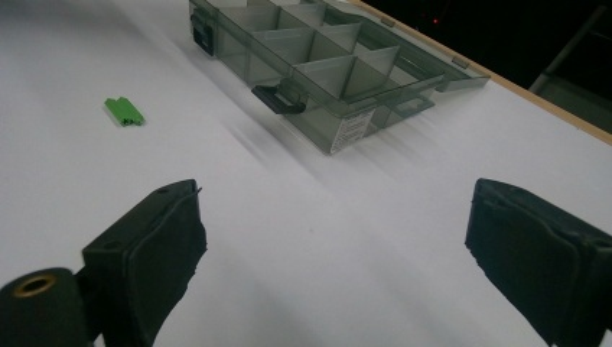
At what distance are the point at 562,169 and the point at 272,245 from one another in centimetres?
26.9

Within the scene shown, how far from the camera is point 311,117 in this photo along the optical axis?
20.8cm

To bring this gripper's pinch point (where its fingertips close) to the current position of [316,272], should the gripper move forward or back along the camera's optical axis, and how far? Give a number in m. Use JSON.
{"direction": "forward", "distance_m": 0.040}

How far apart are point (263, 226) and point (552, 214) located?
124 millimetres

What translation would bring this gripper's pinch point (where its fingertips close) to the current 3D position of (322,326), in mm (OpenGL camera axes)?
(-1, -59, -22)

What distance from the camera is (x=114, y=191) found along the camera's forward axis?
15.9 cm

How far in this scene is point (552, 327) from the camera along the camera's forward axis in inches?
2.49

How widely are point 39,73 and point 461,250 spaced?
29.5 centimetres

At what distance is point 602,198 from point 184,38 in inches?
15.12

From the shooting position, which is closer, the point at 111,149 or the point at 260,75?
the point at 111,149

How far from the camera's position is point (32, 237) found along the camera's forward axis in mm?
134

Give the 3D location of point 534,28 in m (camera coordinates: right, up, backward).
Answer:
(1.033, 0.653, -1.402)

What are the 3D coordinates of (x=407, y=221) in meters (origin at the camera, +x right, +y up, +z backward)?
(0.061, -0.029, -0.188)

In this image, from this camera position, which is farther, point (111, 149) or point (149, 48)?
point (149, 48)

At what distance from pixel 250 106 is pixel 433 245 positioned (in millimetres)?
158

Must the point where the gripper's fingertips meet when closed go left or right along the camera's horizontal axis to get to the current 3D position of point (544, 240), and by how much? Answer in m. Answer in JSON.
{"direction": "right", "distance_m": 0.041}

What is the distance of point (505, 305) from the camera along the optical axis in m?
0.162

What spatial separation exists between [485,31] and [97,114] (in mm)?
1838

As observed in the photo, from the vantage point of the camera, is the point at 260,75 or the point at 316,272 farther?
the point at 260,75

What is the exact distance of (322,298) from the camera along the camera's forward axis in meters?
0.144

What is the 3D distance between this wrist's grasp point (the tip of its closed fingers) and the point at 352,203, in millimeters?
81

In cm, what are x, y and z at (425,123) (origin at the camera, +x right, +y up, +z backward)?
(10.5, 4.4, -27.6)

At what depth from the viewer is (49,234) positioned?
13.7cm

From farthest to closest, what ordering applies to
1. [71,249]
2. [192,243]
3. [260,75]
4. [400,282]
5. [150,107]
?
[260,75] → [150,107] → [400,282] → [71,249] → [192,243]

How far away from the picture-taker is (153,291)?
0.207ft

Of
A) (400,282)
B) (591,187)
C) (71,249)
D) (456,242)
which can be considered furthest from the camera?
(591,187)

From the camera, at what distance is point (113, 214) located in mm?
150
